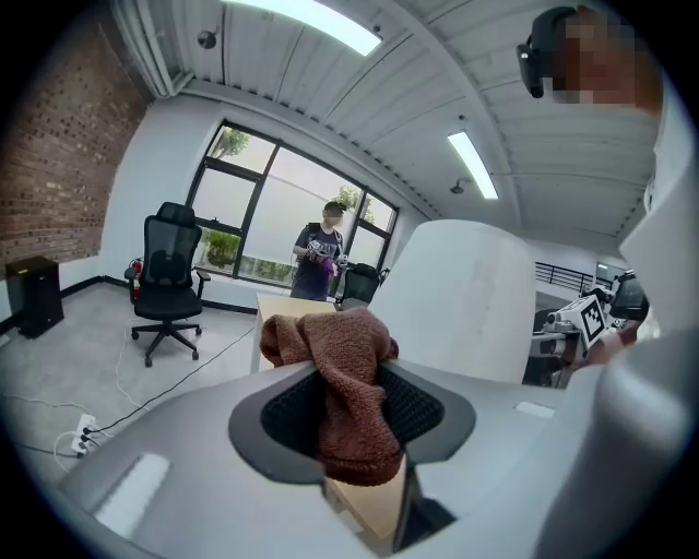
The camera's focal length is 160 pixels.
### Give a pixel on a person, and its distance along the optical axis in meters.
x=319, y=257, 1.43 meters

